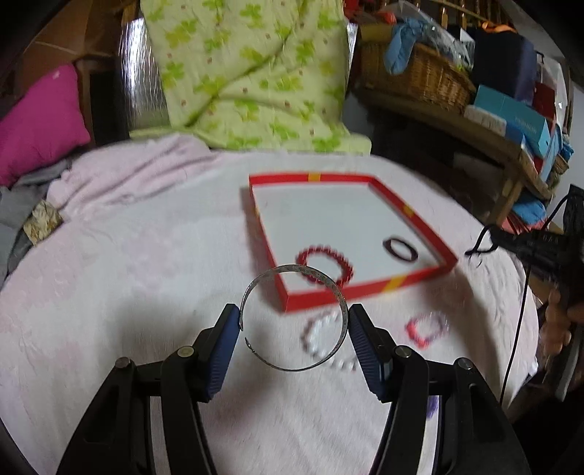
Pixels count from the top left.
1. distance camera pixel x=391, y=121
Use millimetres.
959 mm or so.
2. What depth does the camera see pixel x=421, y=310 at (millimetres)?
Roughly 230 mm from the viewpoint.
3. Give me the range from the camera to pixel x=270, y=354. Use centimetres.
Maybe 18.6 cm.
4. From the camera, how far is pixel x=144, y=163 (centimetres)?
39.0 cm from the camera.
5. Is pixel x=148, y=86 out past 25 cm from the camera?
Yes
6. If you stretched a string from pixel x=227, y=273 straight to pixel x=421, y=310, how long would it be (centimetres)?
Best guess: 23.6 cm.
